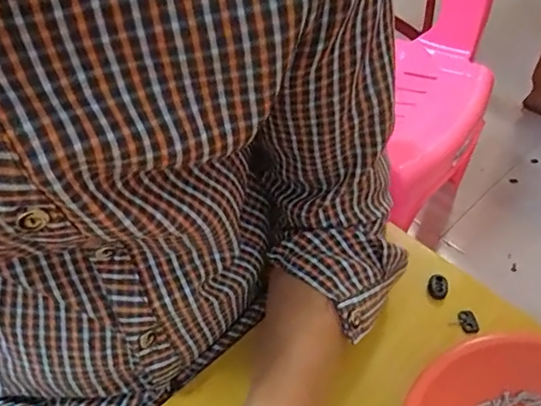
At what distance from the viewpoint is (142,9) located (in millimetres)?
189

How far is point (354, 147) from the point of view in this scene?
0.310 m

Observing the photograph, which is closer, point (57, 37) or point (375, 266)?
point (57, 37)

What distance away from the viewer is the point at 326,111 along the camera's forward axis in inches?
10.96

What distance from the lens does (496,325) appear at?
380 mm

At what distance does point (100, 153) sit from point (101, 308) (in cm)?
13.5

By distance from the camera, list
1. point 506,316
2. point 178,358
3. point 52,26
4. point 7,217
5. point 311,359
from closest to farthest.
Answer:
point 52,26 → point 7,217 → point 311,359 → point 178,358 → point 506,316

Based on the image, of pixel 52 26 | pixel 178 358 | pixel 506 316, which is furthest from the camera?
pixel 506 316

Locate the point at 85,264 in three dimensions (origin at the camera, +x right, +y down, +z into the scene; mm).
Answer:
(-109, 37, 303)

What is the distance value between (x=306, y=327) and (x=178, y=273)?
3.34 inches

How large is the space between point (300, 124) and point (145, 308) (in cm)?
14.1

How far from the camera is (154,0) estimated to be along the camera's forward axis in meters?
0.189

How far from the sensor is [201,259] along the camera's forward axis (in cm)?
32.1

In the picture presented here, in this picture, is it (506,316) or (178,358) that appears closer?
(178,358)

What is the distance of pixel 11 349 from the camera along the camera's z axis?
0.314 meters

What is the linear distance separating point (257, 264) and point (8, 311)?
0.161 metres

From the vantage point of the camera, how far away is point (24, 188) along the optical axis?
19.6 centimetres

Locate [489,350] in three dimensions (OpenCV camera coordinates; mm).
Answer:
(158, 106, 370)

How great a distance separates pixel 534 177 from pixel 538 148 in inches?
2.76

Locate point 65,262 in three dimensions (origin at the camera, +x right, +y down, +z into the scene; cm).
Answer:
(-11.9, 3.4, 29.7)

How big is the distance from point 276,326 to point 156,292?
0.243 ft

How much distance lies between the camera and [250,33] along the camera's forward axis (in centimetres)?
20.5

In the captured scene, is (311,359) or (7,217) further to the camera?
(311,359)
